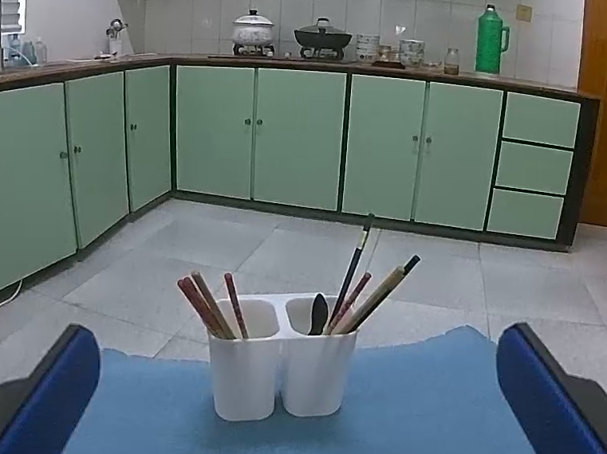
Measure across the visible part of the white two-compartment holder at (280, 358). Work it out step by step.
Physical size ~ 14.3 cm
Opposite edges: (209, 360), (353, 351)
Size in pixels = sqrt((353 - 209)**2 + (360 - 351)**2) = 144 px
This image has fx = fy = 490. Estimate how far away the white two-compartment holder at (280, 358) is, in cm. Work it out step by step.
Depth = focal length * physical size / size in pixels = 490 * 14.3 / 144 = 48.7 cm
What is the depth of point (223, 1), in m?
2.897
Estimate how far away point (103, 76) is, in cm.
193.2
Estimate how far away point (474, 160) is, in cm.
220.5
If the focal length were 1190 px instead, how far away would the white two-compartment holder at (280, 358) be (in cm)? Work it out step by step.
Depth = focal length * physical size / size in pixels = 1190 * 14.3 / 144 = 118.2 cm
